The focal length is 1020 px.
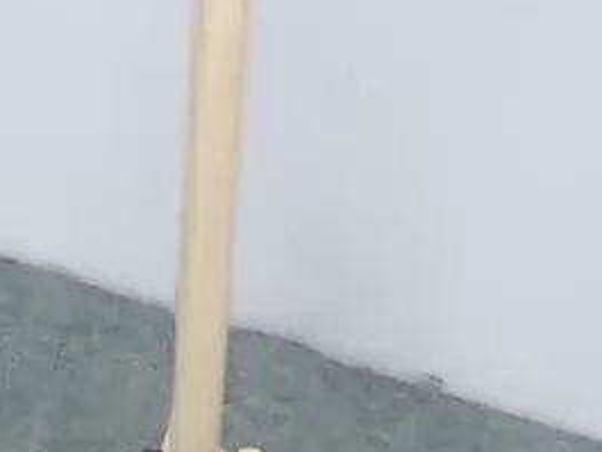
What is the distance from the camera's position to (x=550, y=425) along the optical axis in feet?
1.589

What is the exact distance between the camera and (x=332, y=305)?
0.480m

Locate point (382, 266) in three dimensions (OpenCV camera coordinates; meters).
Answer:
(0.038, 0.019, 0.471)

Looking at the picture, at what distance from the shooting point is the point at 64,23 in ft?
1.367

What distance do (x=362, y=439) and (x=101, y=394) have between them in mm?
112

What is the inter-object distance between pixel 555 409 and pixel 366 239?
0.129 meters

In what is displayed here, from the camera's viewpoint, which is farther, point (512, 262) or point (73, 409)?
point (512, 262)

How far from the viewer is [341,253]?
469mm

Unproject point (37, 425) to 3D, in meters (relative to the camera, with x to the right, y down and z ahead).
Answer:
(-0.098, 0.075, 0.376)

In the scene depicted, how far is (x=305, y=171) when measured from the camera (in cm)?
44.9

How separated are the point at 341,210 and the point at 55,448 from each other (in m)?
0.166

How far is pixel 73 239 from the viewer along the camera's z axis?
468 millimetres

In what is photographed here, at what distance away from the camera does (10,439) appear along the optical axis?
367mm

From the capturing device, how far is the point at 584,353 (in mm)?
495

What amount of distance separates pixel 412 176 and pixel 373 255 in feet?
0.142

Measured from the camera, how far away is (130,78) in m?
0.429

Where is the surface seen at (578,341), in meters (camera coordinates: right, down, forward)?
(0.132, 0.056, 0.492)

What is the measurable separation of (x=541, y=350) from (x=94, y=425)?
223mm

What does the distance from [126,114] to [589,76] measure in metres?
0.191
